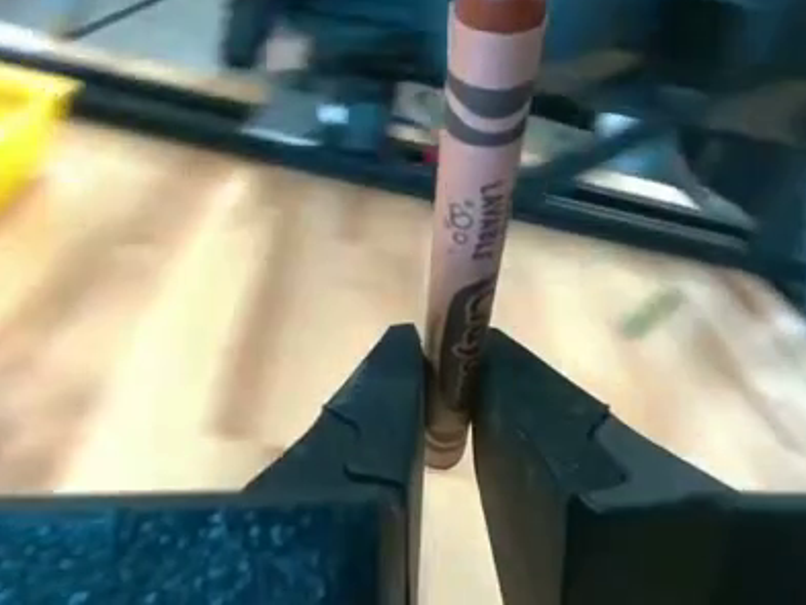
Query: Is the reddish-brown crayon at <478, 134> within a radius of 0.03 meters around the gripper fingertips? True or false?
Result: False
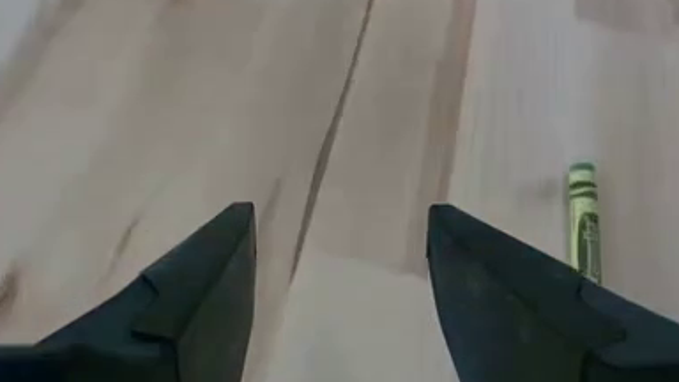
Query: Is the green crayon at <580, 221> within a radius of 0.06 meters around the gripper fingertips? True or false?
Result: False
